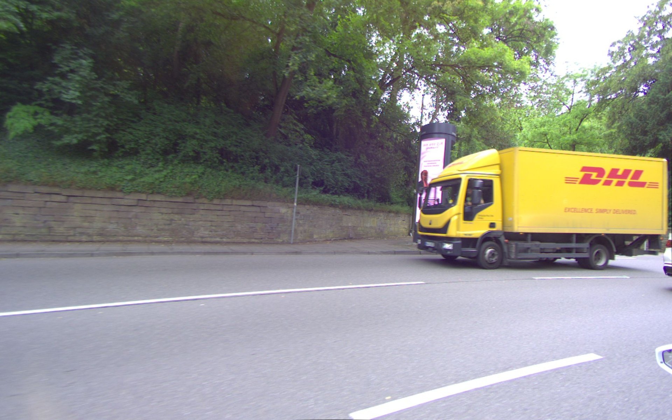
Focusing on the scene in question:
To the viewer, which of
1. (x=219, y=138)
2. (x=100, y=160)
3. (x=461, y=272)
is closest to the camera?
(x=461, y=272)

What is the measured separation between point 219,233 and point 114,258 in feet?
15.0

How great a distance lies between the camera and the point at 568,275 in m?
8.31

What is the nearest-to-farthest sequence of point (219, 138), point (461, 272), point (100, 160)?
point (461, 272)
point (100, 160)
point (219, 138)

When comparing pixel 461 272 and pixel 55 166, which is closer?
pixel 461 272

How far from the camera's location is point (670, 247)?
6.98 metres

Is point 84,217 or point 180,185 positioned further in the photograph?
point 180,185

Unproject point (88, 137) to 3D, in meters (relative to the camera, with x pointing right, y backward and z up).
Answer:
(-7.91, -10.88, 2.28)

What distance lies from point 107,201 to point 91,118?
256 centimetres

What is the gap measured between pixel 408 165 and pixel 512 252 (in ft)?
50.6

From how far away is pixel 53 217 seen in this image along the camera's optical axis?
10023mm

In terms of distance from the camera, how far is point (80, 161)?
1095 centimetres

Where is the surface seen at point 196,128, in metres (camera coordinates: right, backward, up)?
(-5.14, -12.46, 2.92)

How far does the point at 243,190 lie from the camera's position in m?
12.7

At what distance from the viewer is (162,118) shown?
12.8m

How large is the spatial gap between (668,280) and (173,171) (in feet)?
46.0

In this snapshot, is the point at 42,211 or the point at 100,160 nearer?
the point at 42,211

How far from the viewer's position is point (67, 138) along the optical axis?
34.4 feet

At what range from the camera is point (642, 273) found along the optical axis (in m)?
8.97

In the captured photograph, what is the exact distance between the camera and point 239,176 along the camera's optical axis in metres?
13.1

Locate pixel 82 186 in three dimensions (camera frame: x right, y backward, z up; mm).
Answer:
(-7732, -10406, 763)

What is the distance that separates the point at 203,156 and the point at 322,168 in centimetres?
513

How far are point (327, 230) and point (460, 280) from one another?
8.34 meters
